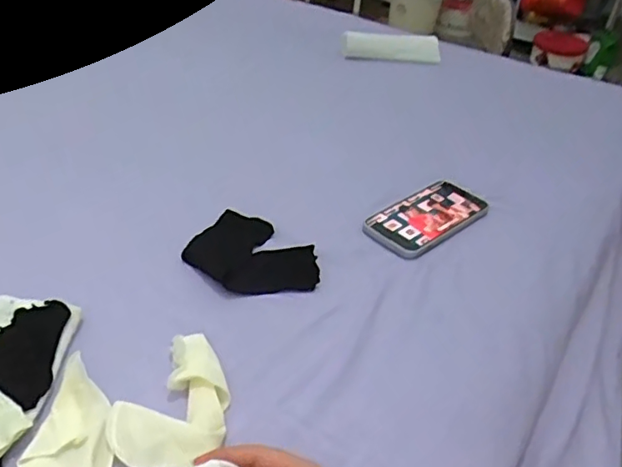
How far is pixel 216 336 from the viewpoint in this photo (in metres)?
0.514

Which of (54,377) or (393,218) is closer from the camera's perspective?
(54,377)

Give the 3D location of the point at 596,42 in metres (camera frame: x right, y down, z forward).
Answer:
(1.006, -0.674, 1.991)

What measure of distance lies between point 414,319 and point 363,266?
0.095 meters

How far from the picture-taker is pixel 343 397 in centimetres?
46.6

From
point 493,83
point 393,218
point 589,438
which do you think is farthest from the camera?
point 493,83

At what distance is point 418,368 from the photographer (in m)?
0.487

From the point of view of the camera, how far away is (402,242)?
0.643 meters

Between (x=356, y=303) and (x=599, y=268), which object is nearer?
(x=356, y=303)

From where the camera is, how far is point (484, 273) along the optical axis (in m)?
0.584

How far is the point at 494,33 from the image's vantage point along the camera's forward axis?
1384 mm

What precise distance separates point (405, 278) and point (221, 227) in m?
0.211

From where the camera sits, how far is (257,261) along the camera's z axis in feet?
1.983

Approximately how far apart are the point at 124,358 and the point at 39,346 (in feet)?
0.229

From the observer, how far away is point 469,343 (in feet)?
1.679

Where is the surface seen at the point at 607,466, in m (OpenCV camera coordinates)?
(0.280, 0.220, 0.533)

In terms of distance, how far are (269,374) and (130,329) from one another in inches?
5.62

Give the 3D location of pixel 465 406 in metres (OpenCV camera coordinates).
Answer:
(0.130, 0.146, 0.476)

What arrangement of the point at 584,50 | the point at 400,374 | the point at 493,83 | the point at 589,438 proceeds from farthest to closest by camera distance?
the point at 584,50
the point at 493,83
the point at 589,438
the point at 400,374

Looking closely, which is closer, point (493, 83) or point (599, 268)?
point (599, 268)

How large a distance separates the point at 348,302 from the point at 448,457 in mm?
169

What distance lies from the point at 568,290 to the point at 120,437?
18.49 inches

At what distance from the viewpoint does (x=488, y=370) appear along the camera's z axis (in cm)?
50.3
